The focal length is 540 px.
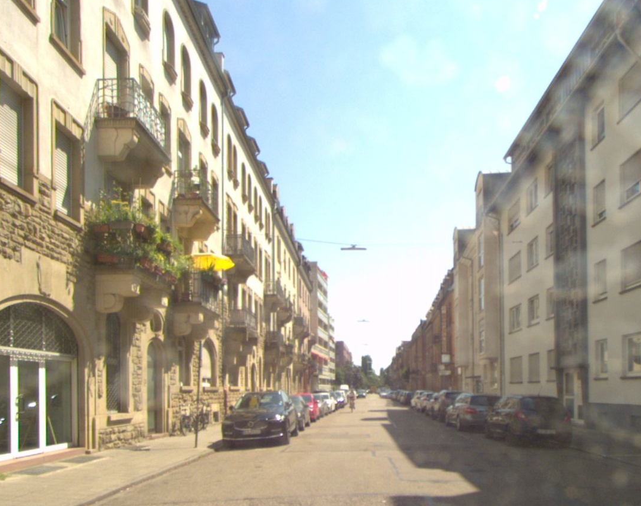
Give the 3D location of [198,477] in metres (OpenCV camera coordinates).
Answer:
(-2.49, 4.48, 10.41)

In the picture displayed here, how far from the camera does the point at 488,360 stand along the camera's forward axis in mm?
34535

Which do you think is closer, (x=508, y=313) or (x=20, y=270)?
(x=20, y=270)

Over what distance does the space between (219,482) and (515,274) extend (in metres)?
24.4

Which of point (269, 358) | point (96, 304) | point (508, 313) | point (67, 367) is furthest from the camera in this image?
point (269, 358)

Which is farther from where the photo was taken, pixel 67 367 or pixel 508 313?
pixel 508 313

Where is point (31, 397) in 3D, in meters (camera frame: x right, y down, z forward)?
(-6.35, 3.18, 11.90)

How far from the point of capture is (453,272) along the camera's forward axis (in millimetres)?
49561

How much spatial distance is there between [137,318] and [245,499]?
8759 mm

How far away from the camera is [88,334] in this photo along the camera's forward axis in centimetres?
1303

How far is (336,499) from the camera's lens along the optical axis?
742 centimetres

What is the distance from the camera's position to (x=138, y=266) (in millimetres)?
14145

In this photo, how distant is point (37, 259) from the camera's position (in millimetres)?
11335

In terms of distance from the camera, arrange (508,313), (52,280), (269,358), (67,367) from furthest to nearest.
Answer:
(269,358), (508,313), (67,367), (52,280)

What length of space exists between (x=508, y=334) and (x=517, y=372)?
2675mm

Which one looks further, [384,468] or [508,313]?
[508,313]

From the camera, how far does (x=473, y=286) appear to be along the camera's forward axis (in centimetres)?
4257

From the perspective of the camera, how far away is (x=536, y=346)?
1003 inches

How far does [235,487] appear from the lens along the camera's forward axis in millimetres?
8909

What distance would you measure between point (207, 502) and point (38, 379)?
289 inches

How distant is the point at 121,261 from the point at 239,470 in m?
5.86

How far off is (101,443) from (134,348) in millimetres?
3300

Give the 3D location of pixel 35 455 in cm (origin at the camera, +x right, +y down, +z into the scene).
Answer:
(-595, 419, 1101)
